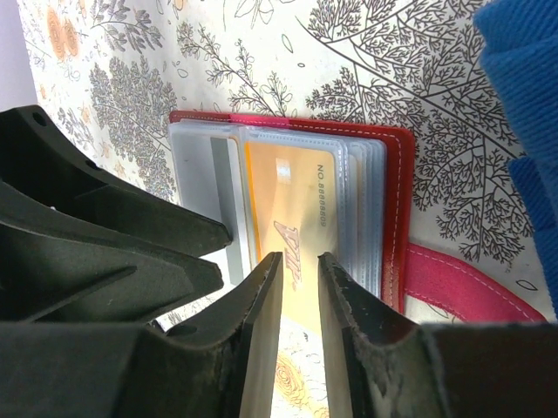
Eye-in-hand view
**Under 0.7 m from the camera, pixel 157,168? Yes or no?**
Yes

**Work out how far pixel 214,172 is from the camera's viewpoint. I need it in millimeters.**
198 mm

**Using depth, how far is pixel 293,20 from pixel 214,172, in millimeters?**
85 mm

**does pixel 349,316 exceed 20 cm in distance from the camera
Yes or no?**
No

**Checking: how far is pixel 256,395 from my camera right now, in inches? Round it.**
3 in

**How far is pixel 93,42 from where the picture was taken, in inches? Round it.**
12 in

